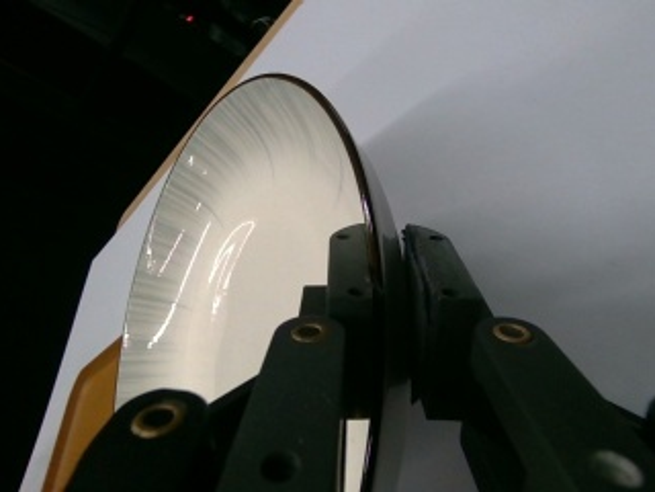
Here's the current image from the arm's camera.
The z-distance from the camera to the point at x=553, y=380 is 0.06m.
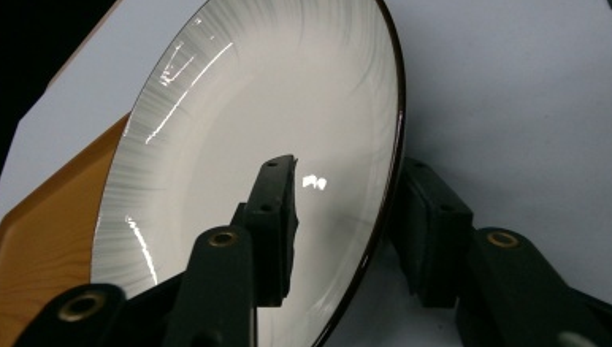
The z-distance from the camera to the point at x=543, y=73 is 0.10m.
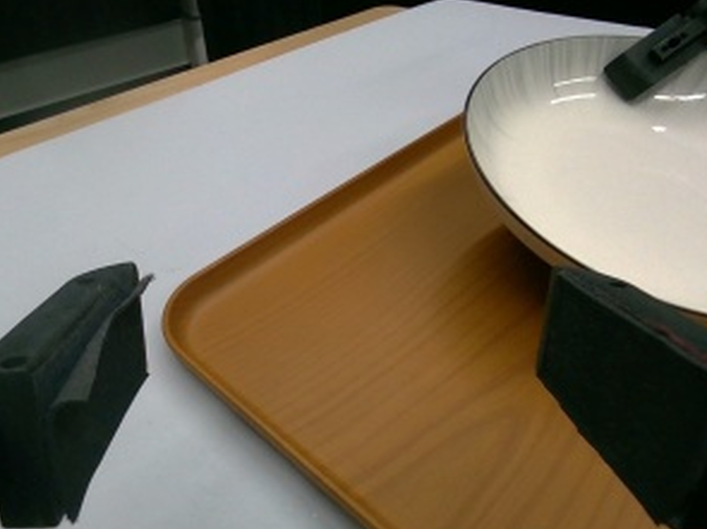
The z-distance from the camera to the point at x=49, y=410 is 0.06m.
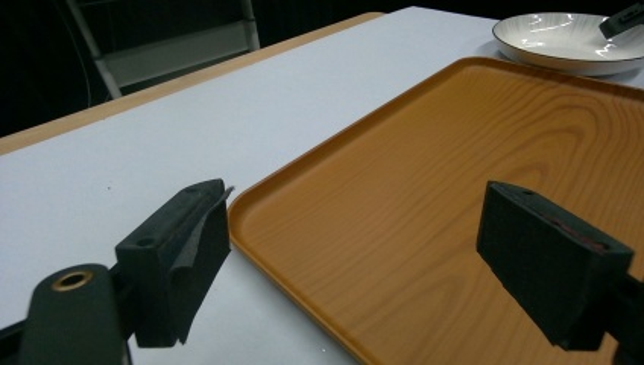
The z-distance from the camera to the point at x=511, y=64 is 0.38m.
